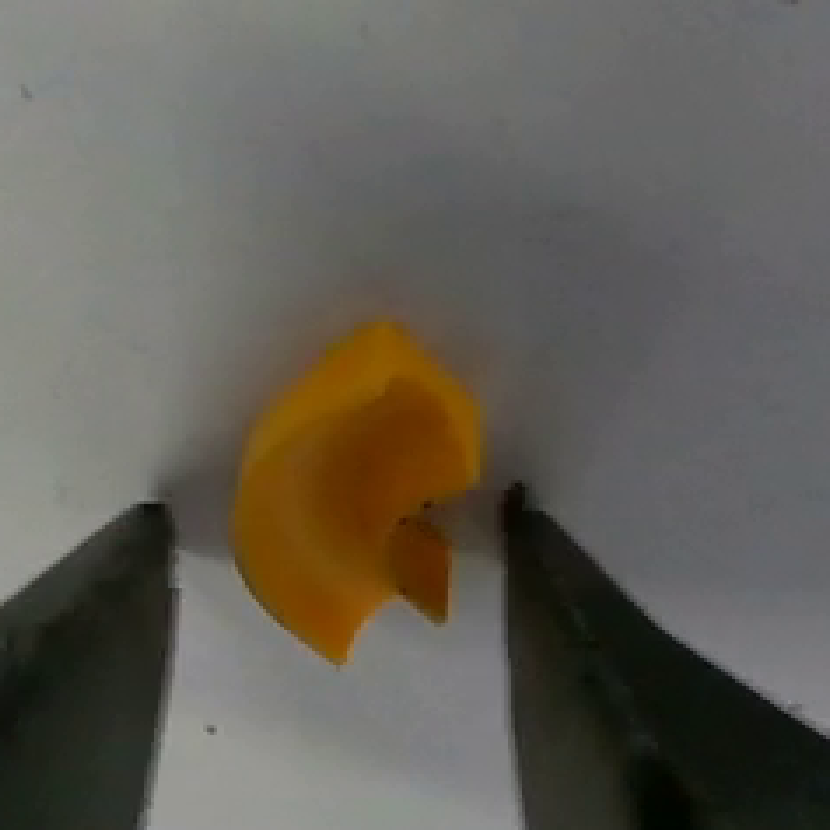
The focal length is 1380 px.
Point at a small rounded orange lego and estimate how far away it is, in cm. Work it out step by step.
Pixel: (355, 478)
Opposite edges: (240, 463), (438, 509)
Size in the image = √((438 − 240)² + (509 − 463)²) = 203 px
Physical size ≈ 2.1 cm
Distance = focal length × physical size / size in the image = 1380 × 2.1 / 203 = 14.3 cm
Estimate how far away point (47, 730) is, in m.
0.095
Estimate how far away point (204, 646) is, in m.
0.169
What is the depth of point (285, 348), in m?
0.132
